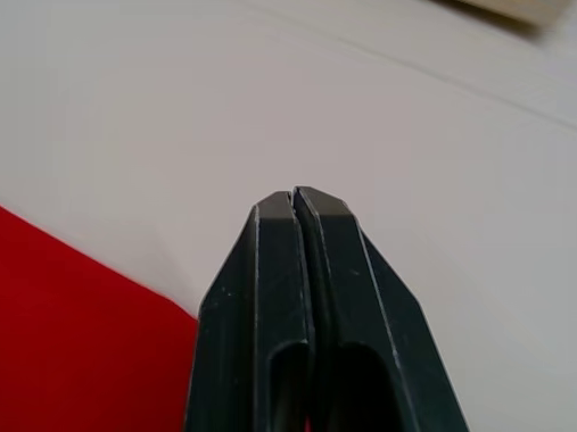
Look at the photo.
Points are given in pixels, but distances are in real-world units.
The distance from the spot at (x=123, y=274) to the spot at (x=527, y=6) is 36.0 cm.
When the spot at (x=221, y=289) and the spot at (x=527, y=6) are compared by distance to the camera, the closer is the spot at (x=221, y=289).
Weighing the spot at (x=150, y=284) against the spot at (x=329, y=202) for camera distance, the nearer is the spot at (x=329, y=202).
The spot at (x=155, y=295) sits 13.8 cm from the camera.
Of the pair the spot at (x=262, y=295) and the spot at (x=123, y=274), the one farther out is the spot at (x=123, y=274).
